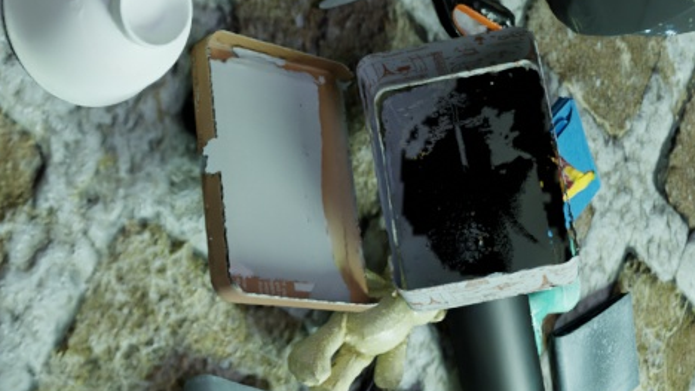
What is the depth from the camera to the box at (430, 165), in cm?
91.9
